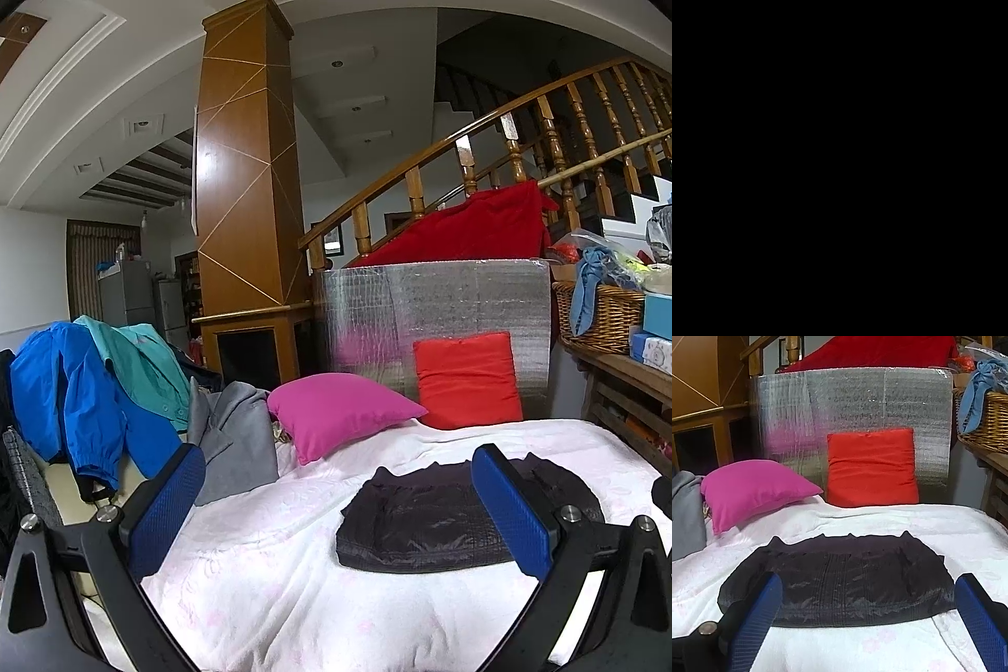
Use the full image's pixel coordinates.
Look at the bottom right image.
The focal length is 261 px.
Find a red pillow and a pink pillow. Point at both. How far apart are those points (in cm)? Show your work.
Red pillow: pixel (872, 467), depth: about 116.3 cm
Pink pillow: pixel (755, 488), depth: about 81.3 cm
Difference in the image plane: about 41.1 cm
Depth difference = 116.3 - 81.3 = 35.0 cm
Total distance = sqrt(difference in the image plane^2 + depth difference^2) = sqrt(41.1^2 + 35.0^2) = 54.0 cm
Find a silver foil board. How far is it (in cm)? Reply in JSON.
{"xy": [852, 407], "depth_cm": 121.1}
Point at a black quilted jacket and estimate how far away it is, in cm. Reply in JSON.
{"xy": [844, 581], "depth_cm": 55.2}
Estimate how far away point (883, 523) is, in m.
0.92
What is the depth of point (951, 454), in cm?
130.3
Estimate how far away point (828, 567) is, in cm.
60.4
